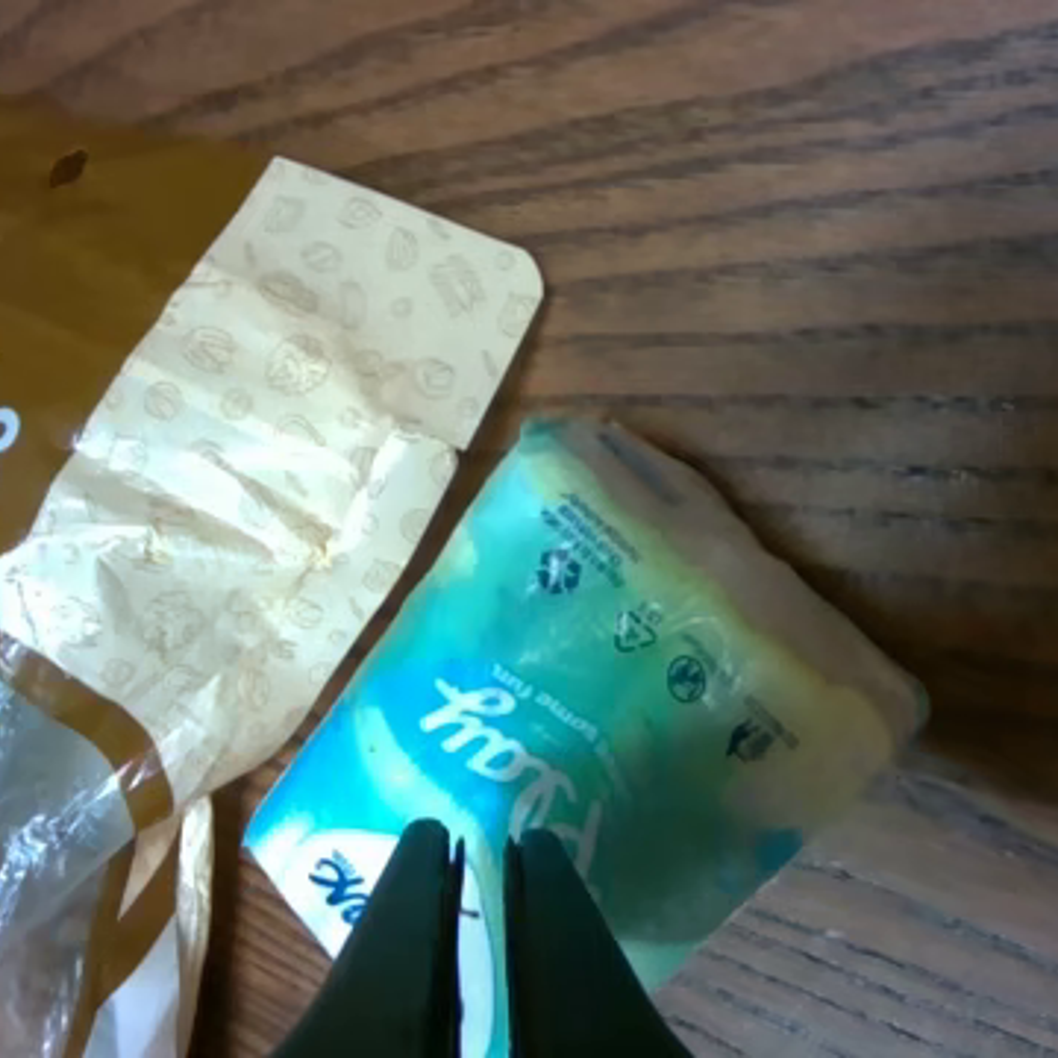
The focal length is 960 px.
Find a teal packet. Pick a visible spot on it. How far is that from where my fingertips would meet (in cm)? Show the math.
Where the fingertips would meet: pixel (510, 874), depth ~ 9.5 cm
Teal packet: pixel (615, 692), depth ~ 10.0 cm
Forward = object depth - fingertip depth = 10.0 - 9.5 = 0.5 cm
Right of the fingertips ~ 1.1 cm
Down from the fingertips ~ -1.7 cm
Distance = sqrt(forward**2 + right**2 + down**2) = sqrt(0.5**2 + 1.1**2 + (-1.7)**2) = 2.1 cm
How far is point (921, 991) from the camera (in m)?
0.112
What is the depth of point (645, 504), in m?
0.103
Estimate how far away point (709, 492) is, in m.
0.115
